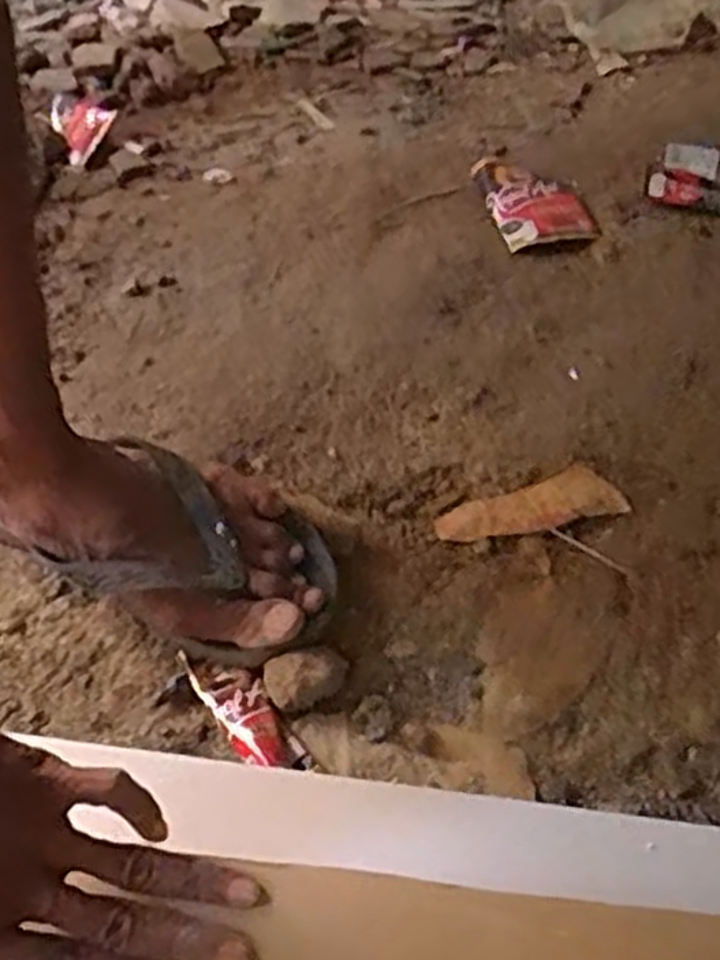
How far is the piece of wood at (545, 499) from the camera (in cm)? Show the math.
Edges: (433, 528), (618, 488)
Physical span ≈ 12.2 cm
Span in the image = √((618 - 433)² + (528 - 488)²) = 189 px
Focal length ≈ 960 px
Depth = focal length · physical span / span in the image = 960 · 12.2 / 189 = 62.0 cm
